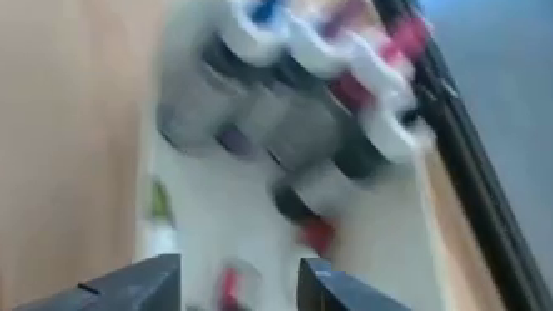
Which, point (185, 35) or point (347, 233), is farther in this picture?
point (347, 233)

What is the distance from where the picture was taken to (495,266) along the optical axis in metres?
0.394

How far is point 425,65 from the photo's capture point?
44.5 cm

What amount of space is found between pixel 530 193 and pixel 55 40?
1945 millimetres

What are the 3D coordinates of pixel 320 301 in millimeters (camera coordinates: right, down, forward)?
(7, 24, 90)

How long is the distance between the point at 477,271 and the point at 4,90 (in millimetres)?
326

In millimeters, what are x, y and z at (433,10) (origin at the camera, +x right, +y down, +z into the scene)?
(596, -559, 2228)

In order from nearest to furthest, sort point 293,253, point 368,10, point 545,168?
1. point 293,253
2. point 368,10
3. point 545,168

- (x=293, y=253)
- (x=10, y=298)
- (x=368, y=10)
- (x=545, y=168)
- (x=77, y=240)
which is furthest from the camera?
(x=545, y=168)

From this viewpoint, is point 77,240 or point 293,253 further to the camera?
point 293,253

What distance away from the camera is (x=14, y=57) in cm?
28.3

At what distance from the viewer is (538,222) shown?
1.916 meters

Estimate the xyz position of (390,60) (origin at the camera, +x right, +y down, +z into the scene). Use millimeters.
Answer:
(54, -46, 275)

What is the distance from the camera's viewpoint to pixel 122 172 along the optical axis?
0.936ft

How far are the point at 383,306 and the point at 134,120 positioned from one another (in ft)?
0.810

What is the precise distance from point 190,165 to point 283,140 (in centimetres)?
5.7

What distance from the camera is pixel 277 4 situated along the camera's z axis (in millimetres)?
238

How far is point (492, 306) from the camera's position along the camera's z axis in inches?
14.94

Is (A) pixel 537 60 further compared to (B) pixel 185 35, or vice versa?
(A) pixel 537 60

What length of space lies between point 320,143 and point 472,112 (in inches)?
72.92

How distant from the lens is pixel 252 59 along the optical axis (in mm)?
251

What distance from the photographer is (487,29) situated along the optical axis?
92.34 inches

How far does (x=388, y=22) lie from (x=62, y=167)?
11.94 inches
